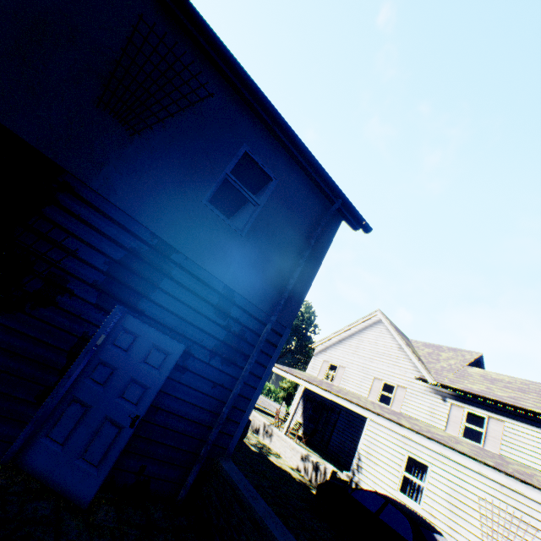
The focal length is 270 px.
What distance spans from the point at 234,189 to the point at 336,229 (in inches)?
313

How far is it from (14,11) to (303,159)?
4.83m

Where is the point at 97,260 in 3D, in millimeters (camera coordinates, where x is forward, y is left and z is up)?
(3984, 2546, 143)

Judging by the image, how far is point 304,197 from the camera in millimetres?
6348

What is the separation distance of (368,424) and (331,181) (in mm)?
12311

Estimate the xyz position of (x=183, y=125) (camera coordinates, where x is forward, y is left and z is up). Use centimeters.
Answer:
(475, 152, 255)

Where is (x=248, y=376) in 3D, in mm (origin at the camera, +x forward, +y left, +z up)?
(5395, 430, -2116)

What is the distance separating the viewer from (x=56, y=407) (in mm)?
3682

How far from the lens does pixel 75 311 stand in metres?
3.82

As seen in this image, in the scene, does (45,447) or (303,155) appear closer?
(45,447)

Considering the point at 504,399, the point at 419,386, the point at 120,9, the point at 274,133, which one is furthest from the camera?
the point at 419,386

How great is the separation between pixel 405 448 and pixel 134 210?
1380 centimetres

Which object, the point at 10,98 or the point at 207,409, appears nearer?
the point at 10,98

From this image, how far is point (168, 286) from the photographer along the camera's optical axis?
4551 mm

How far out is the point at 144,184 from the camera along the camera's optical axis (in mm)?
4367

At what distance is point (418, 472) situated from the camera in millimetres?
11102

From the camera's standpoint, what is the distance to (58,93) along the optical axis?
377cm

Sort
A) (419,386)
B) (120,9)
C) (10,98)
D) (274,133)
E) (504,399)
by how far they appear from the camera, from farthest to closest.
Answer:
(419,386)
(504,399)
(274,133)
(120,9)
(10,98)

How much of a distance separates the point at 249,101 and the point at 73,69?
113 inches

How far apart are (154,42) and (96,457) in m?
6.32

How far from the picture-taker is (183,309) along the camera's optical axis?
4680mm

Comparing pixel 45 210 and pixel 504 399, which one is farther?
pixel 504 399

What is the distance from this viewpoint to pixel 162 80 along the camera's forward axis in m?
4.57
